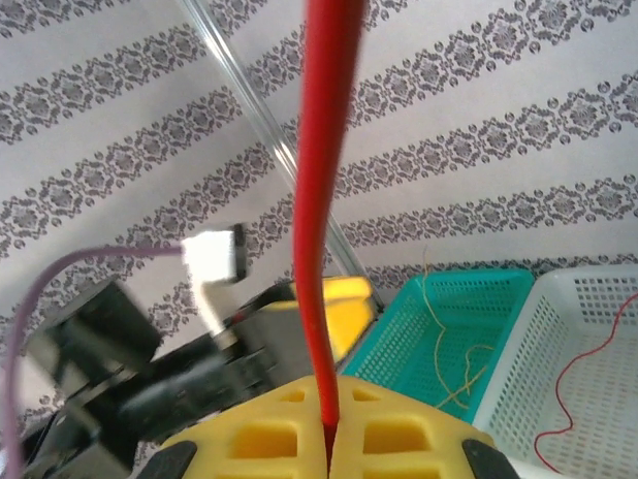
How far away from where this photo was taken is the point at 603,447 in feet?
1.62

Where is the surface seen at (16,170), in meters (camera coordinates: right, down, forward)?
(-0.462, -0.105, 0.617)

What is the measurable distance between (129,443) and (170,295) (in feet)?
1.63

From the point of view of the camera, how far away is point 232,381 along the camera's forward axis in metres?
0.26

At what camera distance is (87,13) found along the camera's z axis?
2.273 feet

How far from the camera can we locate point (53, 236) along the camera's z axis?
64.3 centimetres

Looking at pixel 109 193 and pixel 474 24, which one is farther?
pixel 109 193

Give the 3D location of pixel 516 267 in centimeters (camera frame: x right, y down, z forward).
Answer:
(36.7, 5.3, 74.8)

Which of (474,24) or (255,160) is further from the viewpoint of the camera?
(255,160)

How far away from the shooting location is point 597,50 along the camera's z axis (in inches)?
19.17

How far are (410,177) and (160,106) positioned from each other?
1.609 ft

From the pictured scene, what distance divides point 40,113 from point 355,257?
70.2 cm

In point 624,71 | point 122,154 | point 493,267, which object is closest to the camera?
point 624,71

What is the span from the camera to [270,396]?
0.08m

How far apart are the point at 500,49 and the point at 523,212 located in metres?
0.27

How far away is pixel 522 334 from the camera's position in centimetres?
59.3

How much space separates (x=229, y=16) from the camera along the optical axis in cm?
79.6

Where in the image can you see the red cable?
[319, 250]
